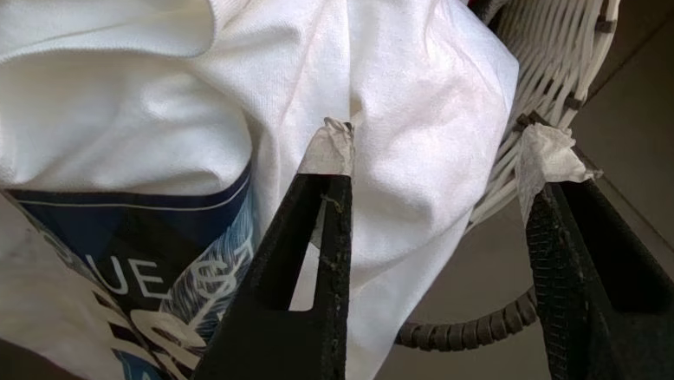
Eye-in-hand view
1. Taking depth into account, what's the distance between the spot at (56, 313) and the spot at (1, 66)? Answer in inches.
4.6
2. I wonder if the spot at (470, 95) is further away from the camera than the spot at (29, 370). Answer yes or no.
no
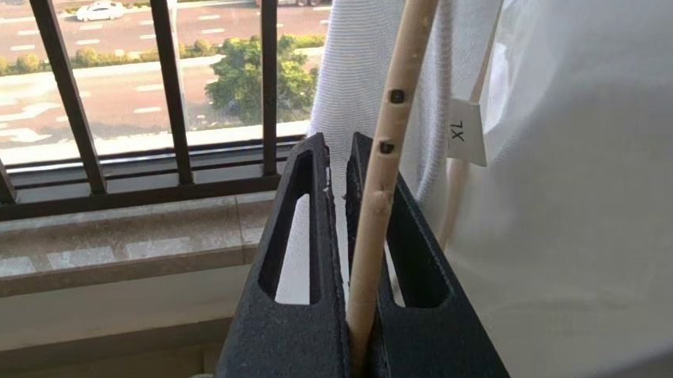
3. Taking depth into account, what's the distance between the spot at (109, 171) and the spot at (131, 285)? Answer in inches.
6.9
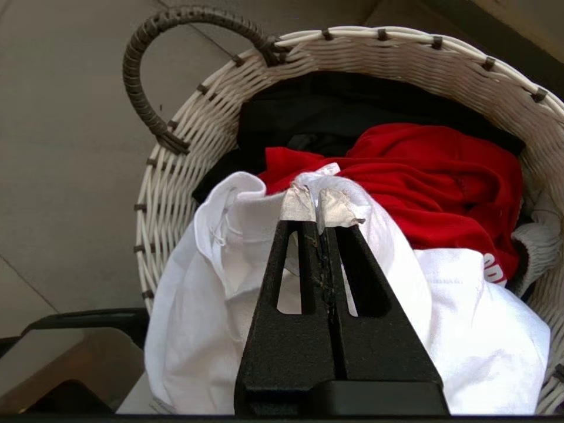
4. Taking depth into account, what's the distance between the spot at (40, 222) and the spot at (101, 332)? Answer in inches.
16.4
